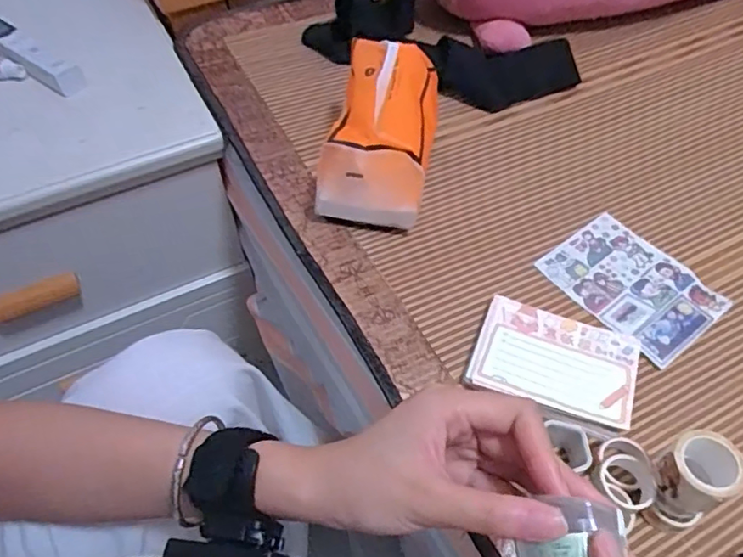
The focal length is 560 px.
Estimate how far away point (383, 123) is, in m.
0.444
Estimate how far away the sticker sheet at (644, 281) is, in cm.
48.1
